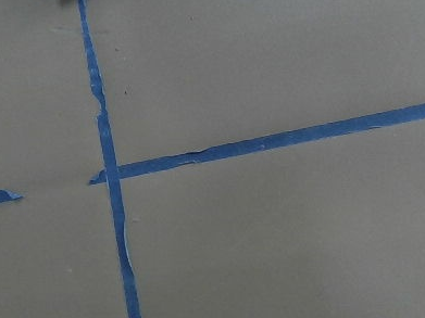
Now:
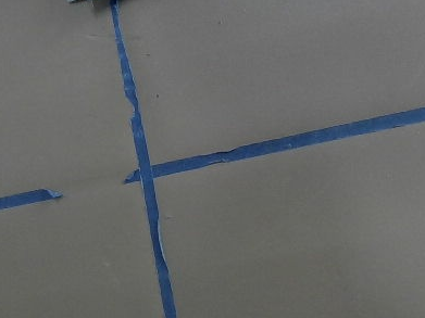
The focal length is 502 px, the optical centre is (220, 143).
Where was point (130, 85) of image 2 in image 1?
[97, 81]
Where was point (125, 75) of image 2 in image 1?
[92, 71]
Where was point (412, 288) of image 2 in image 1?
[386, 294]
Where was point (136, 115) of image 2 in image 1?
[103, 113]
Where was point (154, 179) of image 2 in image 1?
[121, 180]
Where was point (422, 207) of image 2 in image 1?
[397, 212]
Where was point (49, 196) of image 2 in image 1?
[8, 198]
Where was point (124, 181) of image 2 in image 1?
[89, 182]
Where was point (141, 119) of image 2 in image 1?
[108, 118]
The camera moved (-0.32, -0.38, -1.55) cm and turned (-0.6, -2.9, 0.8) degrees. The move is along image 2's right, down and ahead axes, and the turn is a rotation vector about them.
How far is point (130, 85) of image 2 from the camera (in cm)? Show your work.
In image 1: (97, 81)
Lens distortion: small
Without the rotation = (97, 81) rotated by (0.6, 2.9, -0.8) degrees = (123, 78)
Parallax in x = 123 - 130 = -7 px, too small to triangulate
Depth ≈ 40.1 cm
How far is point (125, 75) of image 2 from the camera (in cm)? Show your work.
In image 1: (92, 71)
Lens distortion: small
Without the rotation = (92, 71) rotated by (0.6, 2.9, -0.8) degrees = (118, 68)
Parallax in x = 118 - 125 = -7 px, too small to triangulate
Depth ≈ 40.3 cm
